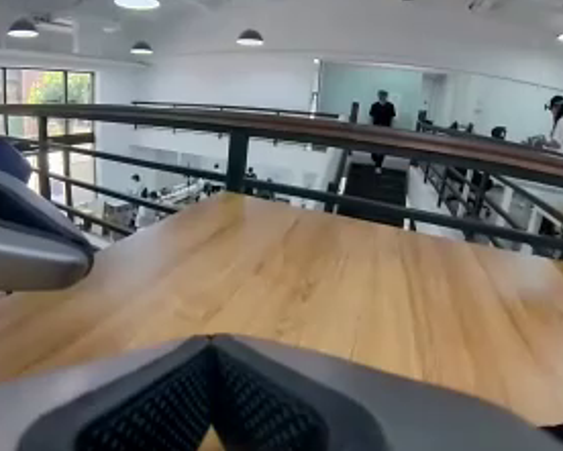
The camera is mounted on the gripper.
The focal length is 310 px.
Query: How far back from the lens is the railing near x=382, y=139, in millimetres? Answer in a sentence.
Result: The camera is separated from the railing near x=382, y=139 by 835 millimetres.
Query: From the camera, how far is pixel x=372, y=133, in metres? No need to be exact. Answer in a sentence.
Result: The camera is separated from pixel x=372, y=133 by 0.84 metres.
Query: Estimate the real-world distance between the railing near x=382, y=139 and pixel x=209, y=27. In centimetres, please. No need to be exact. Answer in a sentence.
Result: The distance from the railing near x=382, y=139 to pixel x=209, y=27 is 655 centimetres.
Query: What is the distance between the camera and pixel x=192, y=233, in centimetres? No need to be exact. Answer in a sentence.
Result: The distance from the camera to pixel x=192, y=233 is 62 centimetres.
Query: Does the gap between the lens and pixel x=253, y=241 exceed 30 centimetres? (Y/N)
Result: Y.
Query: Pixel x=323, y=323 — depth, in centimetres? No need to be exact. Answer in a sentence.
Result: The estimated depth of pixel x=323, y=323 from the camera is 42 centimetres.
